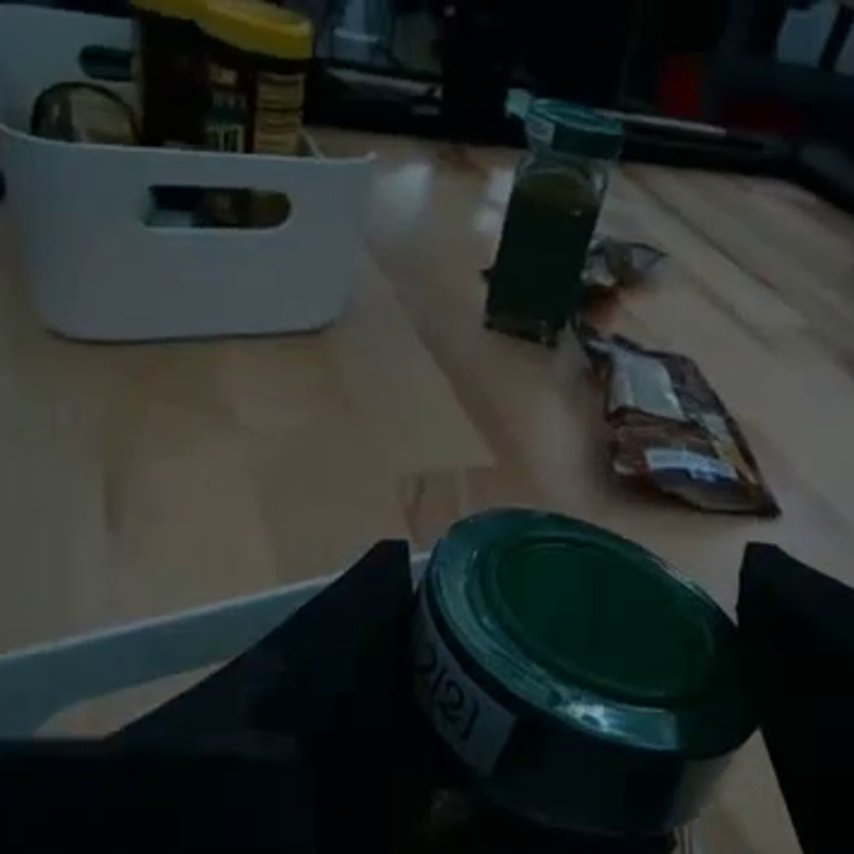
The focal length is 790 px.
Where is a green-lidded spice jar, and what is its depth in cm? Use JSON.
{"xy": [573, 135], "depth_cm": 34.0}
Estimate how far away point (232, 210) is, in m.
0.326
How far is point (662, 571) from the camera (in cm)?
10.5
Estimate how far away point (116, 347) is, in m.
0.312
